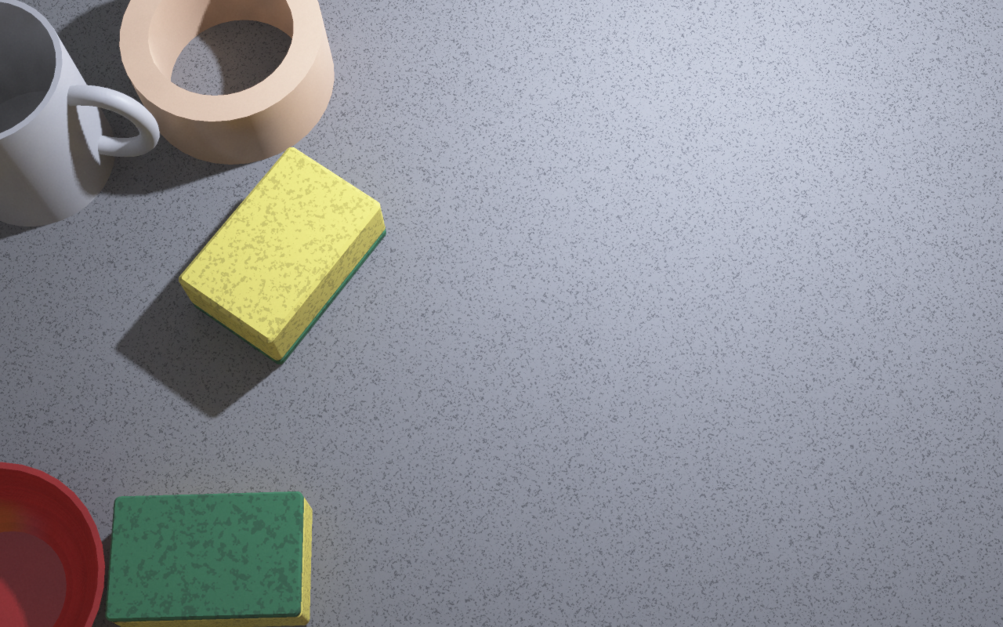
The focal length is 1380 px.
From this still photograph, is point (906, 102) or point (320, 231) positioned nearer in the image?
point (320, 231)

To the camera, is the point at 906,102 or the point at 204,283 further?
the point at 906,102

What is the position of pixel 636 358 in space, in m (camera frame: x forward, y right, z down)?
(0.700, 0.069, 0.023)

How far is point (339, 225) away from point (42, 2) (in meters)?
0.241

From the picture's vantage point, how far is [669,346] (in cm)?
70.2

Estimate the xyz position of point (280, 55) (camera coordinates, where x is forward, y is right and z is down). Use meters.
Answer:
(0.767, -0.123, -0.144)

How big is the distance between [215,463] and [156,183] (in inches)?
6.35

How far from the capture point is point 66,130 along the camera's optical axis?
2.230ft

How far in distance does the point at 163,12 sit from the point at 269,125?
8.7cm

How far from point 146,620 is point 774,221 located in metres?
0.373

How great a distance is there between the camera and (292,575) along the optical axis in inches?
24.83

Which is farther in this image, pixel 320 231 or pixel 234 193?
pixel 234 193

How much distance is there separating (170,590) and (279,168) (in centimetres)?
21.7

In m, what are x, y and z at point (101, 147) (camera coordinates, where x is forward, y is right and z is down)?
(0.719, -0.209, -0.087)

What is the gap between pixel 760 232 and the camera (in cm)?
72.4

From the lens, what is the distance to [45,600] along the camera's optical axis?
658mm

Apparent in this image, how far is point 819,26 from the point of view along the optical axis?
0.768 m

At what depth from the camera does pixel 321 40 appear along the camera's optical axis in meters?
0.716

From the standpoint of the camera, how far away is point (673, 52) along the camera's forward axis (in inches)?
30.05

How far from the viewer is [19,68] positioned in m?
0.734

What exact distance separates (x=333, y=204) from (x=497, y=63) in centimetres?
13.6
